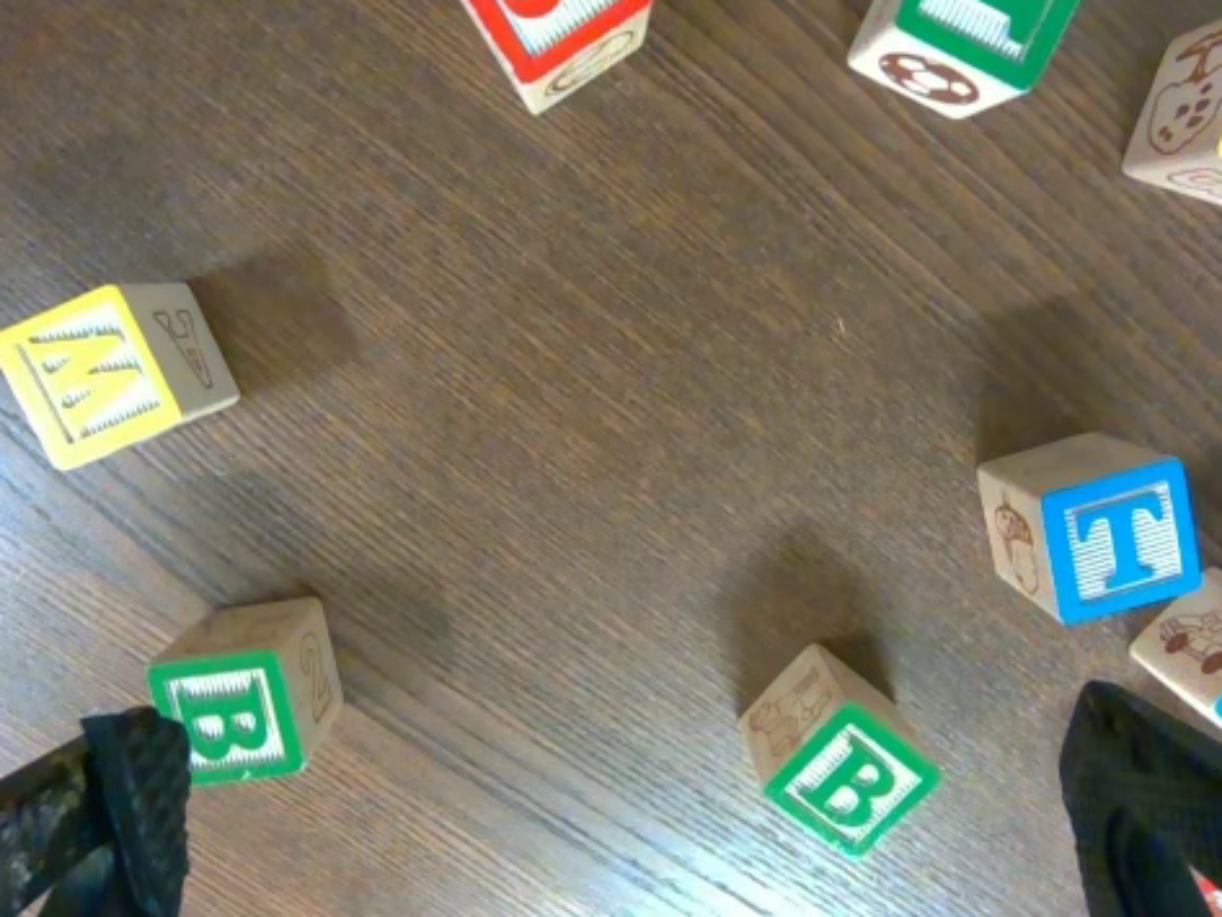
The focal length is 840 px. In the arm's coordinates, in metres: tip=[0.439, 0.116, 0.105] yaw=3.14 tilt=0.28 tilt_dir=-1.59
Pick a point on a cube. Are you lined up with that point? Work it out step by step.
Cube: pixel (114, 365)
Where the gripper would land: (594, 510)
Error right in the image: about -0.097 m
Error up in the image: about 0.037 m
Image right, in the arm's axes = (cos(yaw), sin(yaw)) = (cos(3.14), sin(3.14)) = (-1.000, 0.002)
Image up, in the arm's axes = (-sin(yaw), cos(yaw)) = (-0.002, -1.000)
Move = error right * image right + error up * image up = -0.097 * (-1.000, 0.002) + 0.037 * (-0.002, -1.000) = (0.097, -0.037) m
New position = tip + move = (0.439, 0.116) + (0.097, -0.037) = (0.536, 0.079) m
Length of the move = sqrt(0.097^2 + (-0.037)^2) = 0.104 m
Lined up (within 0.02 m)? 0.104 >= 0.02, so no
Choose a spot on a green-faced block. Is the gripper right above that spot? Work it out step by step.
Green-faced block: pixel (843, 771)
Where the gripper would land: (594, 510)
Error right in the image: about 0.055 m
Error up in the image: about -0.052 m
Image right, in the arm's axes = (cos(yaw), sin(yaw)) = (cos(3.14), sin(3.14)) = (-1.000, 0.002)
Image up, in the arm's axes = (-sin(yaw), cos(yaw)) = (-0.002, -1.000)
Move = error right * image right + error up * image up = 0.055 * (-1.000, 0.002) + (-0.052) * (-0.002, -1.000) = (-0.055, 0.052) m
New position = tip + move = (0.439, 0.116) + (-0.055, 0.052) = (0.384, 0.168) m
Length of the move = sqrt((-0.055)^2 + 0.052^2) = 0.076 m
Lined up (within 0.02 m)? 0.076 >= 0.02, so no
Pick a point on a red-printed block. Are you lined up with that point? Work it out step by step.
Red-printed block: pixel (561, 29)
Where the gripper would land: (594, 510)
Error right in the image: about -0.007 m
Error up in the image: about 0.100 m
Image right, in the arm's axes = (cos(yaw), sin(yaw)) = (cos(3.14), sin(3.14)) = (-1.000, 0.002)
Image up, in the arm's axes = (-sin(yaw), cos(yaw)) = (-0.002, -1.000)
Move = error right * image right + error up * image up = -0.007 * (-1.000, 0.002) + 0.100 * (-0.002, -1.000) = (0.007, -0.100) m
New position = tip + move = (0.439, 0.116) + (0.007, -0.100) = (0.446, 0.016) m
Length of the move = sqrt(0.007^2 + (-0.100)^2) = 0.100 m
Lined up (within 0.02 m)? 0.100 >= 0.02, so no
